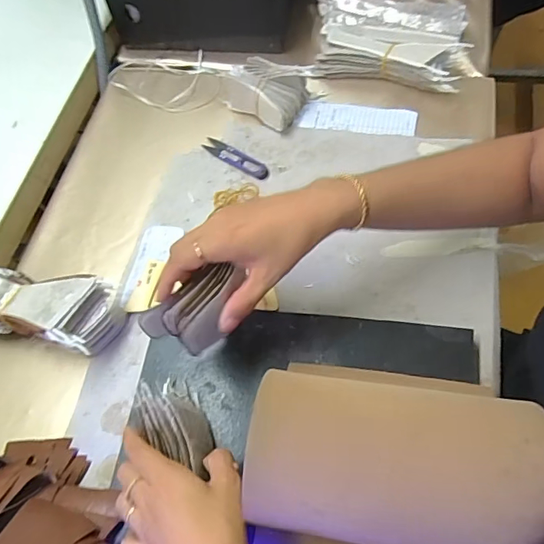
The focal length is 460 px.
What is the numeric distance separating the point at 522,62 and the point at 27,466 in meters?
2.050

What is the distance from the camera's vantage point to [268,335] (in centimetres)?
43.8

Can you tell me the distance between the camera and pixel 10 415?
463 millimetres

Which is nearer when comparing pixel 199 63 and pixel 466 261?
pixel 466 261

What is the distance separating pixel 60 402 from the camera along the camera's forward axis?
0.462 meters

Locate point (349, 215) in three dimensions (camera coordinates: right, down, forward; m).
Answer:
(0.061, -0.044, 0.359)

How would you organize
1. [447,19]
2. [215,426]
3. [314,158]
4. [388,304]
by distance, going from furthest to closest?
[447,19] → [314,158] → [388,304] → [215,426]

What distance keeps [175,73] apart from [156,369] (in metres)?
0.438

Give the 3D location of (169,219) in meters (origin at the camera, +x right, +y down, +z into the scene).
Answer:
(-0.121, -0.063, 0.543)

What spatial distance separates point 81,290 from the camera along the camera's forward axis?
17.31 inches

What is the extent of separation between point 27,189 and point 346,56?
1.442 feet

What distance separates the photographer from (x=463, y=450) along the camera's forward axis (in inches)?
10.64

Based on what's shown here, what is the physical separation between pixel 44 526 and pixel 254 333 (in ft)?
0.763

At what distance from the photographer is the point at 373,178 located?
1.247 ft

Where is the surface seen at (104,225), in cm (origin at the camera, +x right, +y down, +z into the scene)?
(-20.4, -5.6, 55.6)

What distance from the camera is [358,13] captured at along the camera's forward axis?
644mm

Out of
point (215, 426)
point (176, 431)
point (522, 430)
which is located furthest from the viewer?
point (215, 426)

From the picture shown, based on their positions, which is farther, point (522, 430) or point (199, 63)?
point (199, 63)

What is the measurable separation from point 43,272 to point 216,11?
0.407m

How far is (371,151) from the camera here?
551mm

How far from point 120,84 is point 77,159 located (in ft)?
0.423

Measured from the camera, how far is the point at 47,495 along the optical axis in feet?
1.285

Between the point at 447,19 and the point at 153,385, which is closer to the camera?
the point at 153,385
